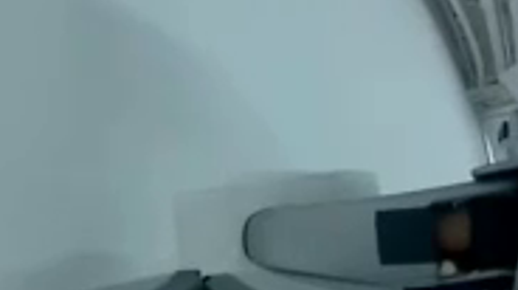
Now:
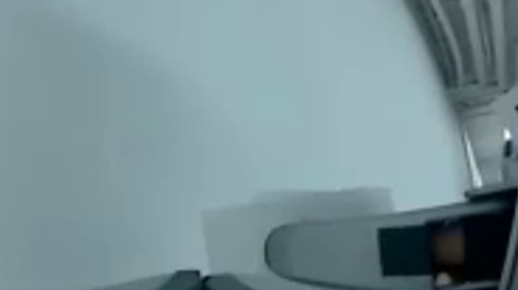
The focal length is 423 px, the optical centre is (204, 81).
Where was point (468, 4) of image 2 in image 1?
[488, 5]
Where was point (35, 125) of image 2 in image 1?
[79, 132]
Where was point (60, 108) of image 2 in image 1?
[103, 115]
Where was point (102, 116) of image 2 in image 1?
[142, 122]
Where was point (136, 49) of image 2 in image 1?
[172, 55]
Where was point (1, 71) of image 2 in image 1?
[46, 79]
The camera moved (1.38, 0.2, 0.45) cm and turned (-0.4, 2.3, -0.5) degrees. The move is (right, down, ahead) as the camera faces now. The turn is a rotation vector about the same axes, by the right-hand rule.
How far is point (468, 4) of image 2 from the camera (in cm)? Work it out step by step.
Match in image 1: (488, 5)
Lens distortion: too large to triangulate
Depth ≈ 225.8 cm
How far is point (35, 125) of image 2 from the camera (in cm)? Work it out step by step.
Match in image 1: (79, 132)
Lens distortion: too large to triangulate
Depth ≈ 22.4 cm
